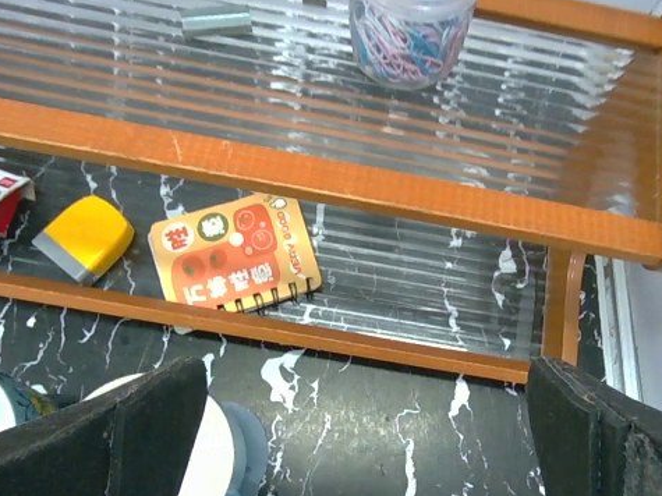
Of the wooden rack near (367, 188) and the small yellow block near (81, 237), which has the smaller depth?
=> the wooden rack
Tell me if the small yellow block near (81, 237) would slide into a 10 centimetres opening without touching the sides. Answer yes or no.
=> yes
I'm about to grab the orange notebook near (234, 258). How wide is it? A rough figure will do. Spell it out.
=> eleven centimetres
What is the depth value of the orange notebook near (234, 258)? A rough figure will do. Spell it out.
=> thirty-eight centimetres
